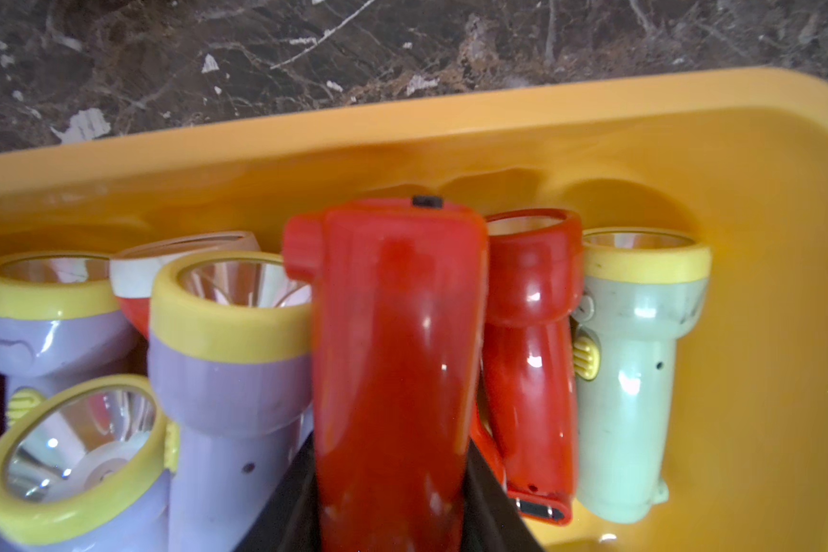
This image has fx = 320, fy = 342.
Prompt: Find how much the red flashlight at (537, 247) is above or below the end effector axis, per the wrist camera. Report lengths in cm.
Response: 4.5cm up

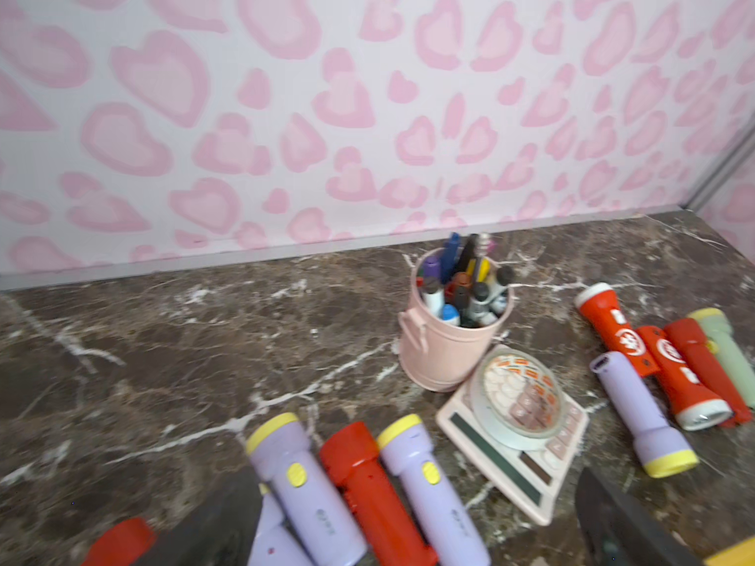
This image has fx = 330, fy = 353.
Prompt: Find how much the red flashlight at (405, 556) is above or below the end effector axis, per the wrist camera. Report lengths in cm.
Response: 18.8cm down

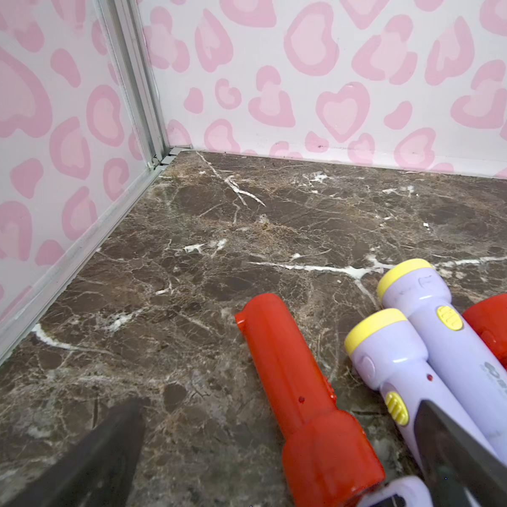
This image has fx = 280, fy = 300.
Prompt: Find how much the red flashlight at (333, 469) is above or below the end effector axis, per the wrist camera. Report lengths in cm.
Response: 5.3cm down

